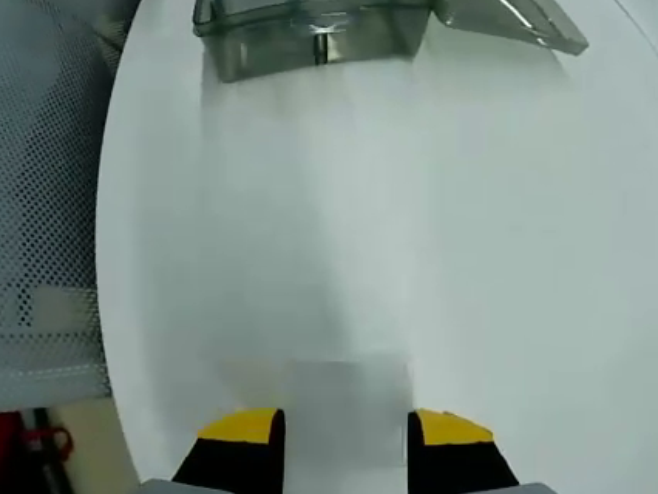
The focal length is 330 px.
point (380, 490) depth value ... 113 mm
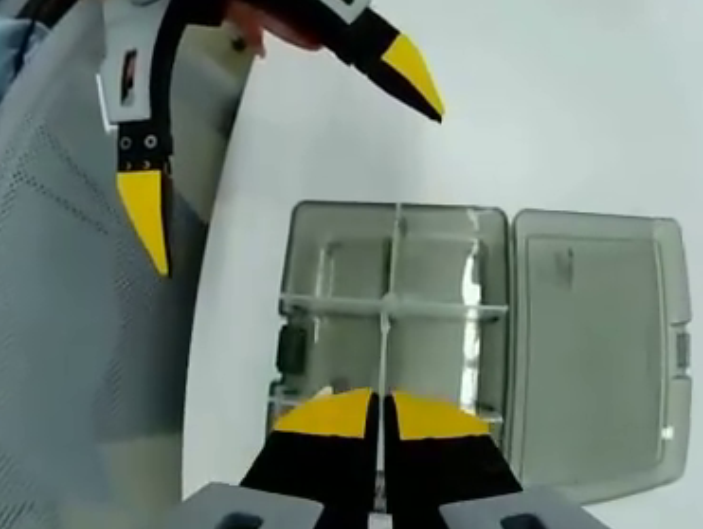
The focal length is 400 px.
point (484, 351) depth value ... 222 mm
